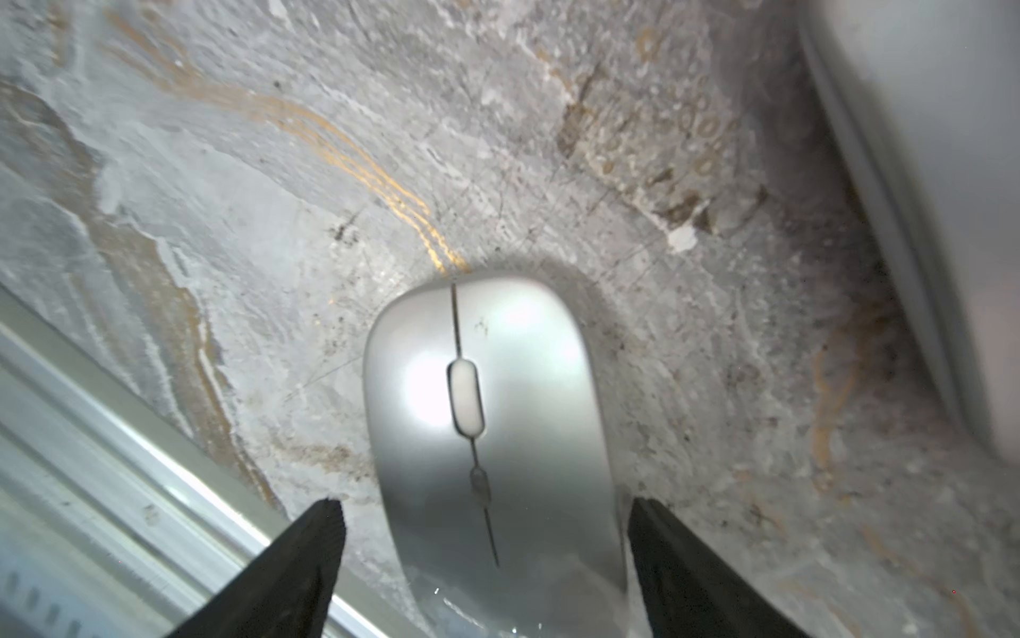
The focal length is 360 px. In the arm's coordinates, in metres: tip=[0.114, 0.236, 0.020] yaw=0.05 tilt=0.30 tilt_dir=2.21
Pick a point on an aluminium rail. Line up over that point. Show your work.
Aluminium rail: at (110, 442)
Going straight down, the gripper lands at: (492, 517)
Gap right in the image: about -0.146 m
Gap up in the image: about -0.004 m
Image right, in the arm's axes = (cos(yaw), sin(yaw)) = (cos(0.05), sin(0.05)) = (0.999, 0.050)
Image up, in the arm's axes = (-sin(yaw), cos(yaw)) = (-0.050, 0.999)
Move = gap right * image right + gap up * image up = -0.146 * (0.999, 0.050) + (-0.004) * (-0.050, 0.999) = (-0.146, -0.011) m
New position = tip + move = (0.114, 0.236) + (-0.146, -0.011) = (-0.032, 0.225) m
Distance to move = sqrt((-0.146)^2 + (-0.011)^2) = 0.146 m
Already lined up (within 0.02 m)? 0.146 >= 0.02, so no
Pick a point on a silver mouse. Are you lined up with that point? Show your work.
Silver mouse: at (491, 419)
Going straight down, the gripper lands at: (492, 517)
Gap right in the image: about 0.000 m
Gap up in the image: about 0.029 m
Image right, in the arm's axes = (cos(yaw), sin(yaw)) = (cos(0.05), sin(0.05)) = (0.999, 0.050)
Image up, in the arm's axes = (-sin(yaw), cos(yaw)) = (-0.050, 0.999)
Move = gap right * image right + gap up * image up = 0.000 * (0.999, 0.050) + 0.029 * (-0.050, 0.999) = (-0.001, 0.029) m
New position = tip + move = (0.114, 0.236) + (-0.001, 0.029) = (0.113, 0.265) m
Distance to move = sqrt((-0.001)^2 + 0.029^2) = 0.029 m
Lined up (within 0.02 m)? 0.029 >= 0.02, so no
